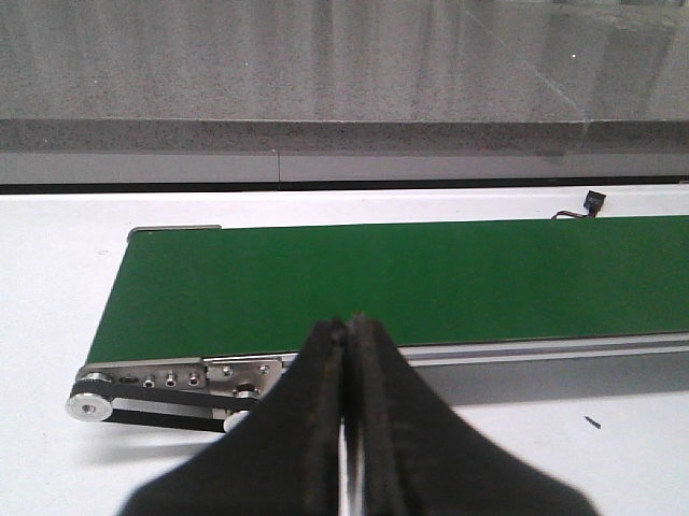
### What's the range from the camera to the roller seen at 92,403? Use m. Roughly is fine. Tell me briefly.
Roughly 0.33m from the viewpoint.

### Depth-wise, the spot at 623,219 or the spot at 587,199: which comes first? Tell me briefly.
The spot at 623,219, I think.

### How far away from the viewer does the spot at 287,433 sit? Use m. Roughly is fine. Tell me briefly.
About 0.07m.

